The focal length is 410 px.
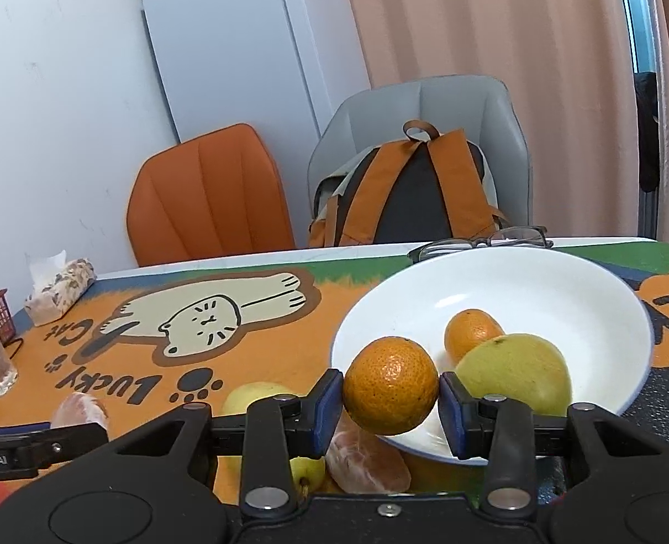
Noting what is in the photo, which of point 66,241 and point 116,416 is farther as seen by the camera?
point 66,241

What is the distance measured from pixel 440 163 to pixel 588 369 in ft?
1.71

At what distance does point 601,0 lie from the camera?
916mm

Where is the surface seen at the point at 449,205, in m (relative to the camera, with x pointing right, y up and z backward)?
(0.183, 0.108, -0.639)

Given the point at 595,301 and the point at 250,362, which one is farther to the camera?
the point at 250,362

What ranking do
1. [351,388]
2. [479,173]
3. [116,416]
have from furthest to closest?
[479,173]
[116,416]
[351,388]

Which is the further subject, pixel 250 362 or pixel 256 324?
pixel 256 324

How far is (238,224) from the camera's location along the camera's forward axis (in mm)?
1124

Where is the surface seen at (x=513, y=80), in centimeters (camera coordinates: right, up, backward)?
(58.7, 65.9, -119.5)

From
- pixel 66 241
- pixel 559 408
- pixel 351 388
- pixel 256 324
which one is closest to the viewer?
pixel 351 388

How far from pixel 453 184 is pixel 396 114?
0.26 metres

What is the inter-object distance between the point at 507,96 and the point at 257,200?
2.223 ft

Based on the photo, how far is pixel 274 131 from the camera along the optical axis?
110.3 centimetres

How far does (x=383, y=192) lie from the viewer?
0.71 metres

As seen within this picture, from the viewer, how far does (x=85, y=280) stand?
673 millimetres

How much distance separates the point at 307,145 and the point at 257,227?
0.853 feet

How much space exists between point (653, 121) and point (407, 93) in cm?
106.4

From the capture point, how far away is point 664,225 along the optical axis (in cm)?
117.1

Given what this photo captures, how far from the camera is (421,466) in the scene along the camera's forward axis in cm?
21.0

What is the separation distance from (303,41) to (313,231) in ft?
1.79

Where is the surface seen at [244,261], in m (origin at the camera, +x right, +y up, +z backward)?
(-0.125, 0.015, -0.562)

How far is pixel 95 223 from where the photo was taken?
3.212 ft

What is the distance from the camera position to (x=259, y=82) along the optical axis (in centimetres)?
104.8
